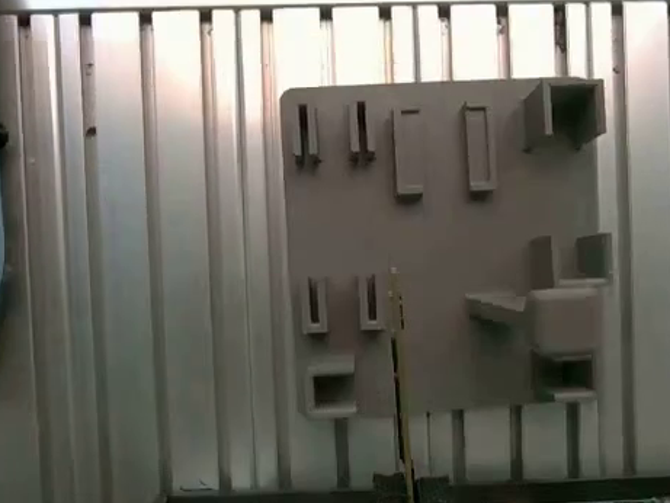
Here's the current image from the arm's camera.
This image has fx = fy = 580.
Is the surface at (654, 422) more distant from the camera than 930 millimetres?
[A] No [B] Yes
[A] No

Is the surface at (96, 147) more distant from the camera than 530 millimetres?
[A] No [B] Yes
[A] No

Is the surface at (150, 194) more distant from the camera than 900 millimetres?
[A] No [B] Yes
[A] No

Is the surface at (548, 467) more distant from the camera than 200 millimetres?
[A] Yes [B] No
[A] Yes

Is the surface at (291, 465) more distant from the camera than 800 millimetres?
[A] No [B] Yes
[A] No

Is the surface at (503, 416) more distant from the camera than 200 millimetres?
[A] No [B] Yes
[B] Yes

